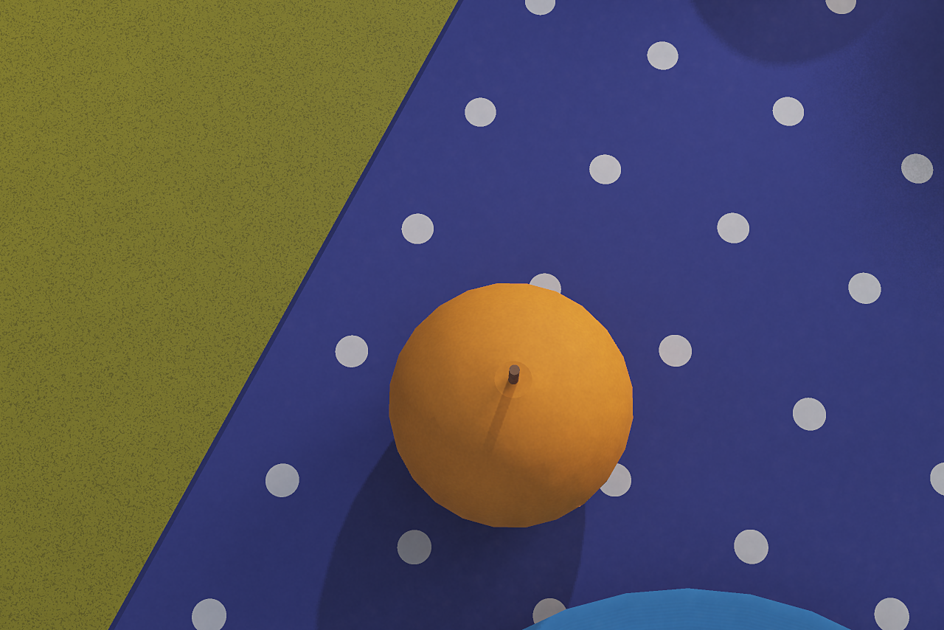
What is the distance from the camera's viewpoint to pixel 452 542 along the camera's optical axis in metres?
0.374

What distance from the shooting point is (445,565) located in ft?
1.220

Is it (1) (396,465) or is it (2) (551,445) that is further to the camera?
(1) (396,465)

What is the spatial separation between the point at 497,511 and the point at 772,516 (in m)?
0.088

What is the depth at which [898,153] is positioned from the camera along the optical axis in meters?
0.404

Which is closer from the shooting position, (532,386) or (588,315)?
(532,386)

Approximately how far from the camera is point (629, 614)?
1.155ft

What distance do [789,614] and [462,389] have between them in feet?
0.350

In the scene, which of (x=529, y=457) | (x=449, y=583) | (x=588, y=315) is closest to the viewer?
(x=529, y=457)

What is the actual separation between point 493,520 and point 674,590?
0.175ft

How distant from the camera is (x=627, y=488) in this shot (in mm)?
377

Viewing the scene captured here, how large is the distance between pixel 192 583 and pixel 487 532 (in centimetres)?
8.2

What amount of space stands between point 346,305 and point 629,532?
0.340 feet

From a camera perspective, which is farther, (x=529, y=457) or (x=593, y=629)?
(x=593, y=629)

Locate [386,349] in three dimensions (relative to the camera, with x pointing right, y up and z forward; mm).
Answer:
(-25, -10, 389)

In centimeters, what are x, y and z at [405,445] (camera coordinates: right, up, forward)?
(-1.7, -3.3, 33.9)

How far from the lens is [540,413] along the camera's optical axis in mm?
325

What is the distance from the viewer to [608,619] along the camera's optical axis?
35.2cm

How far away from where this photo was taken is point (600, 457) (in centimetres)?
33.4

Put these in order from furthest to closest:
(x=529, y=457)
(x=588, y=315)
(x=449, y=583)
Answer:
(x=449, y=583)
(x=588, y=315)
(x=529, y=457)

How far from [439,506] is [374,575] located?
0.085 ft

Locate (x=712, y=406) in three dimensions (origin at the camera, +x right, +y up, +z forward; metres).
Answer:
(0.068, -0.026, 0.384)

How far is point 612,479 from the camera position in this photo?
37.8cm
